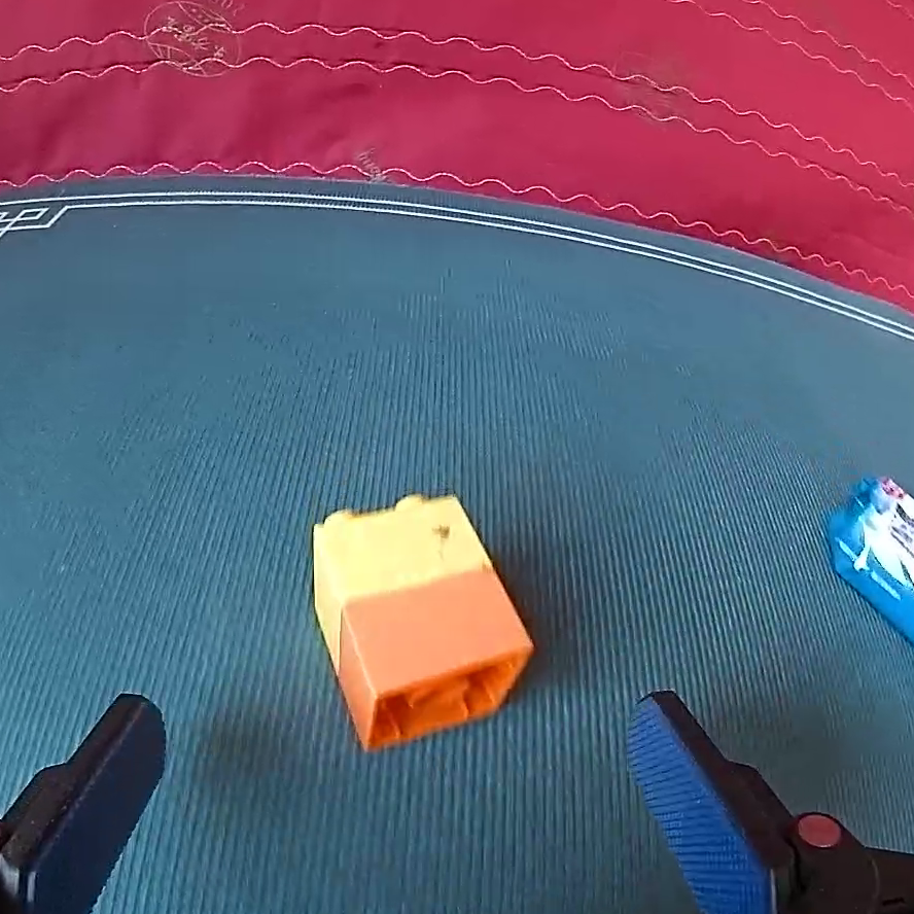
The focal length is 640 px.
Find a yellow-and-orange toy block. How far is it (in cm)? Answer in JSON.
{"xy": [422, 628], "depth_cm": 11.5}
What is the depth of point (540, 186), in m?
0.380
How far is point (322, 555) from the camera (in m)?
0.123
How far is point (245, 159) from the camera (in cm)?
36.6
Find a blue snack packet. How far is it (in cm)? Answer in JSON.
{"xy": [913, 572], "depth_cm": 15.3}
